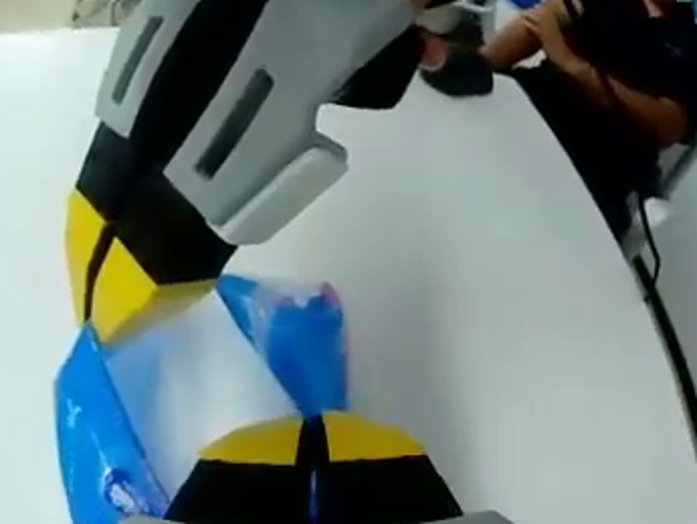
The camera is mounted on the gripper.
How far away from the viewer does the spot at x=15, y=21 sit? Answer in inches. Approx. 71.6 inches.
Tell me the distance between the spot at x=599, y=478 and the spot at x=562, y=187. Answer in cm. Approx. 24.7 centimeters.
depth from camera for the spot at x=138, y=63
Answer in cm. Approx. 9.9 centimeters.
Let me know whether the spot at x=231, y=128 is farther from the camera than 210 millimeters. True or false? False.
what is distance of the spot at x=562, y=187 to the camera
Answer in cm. Approx. 34.1 centimeters.
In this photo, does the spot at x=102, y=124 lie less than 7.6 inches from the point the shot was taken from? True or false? True.
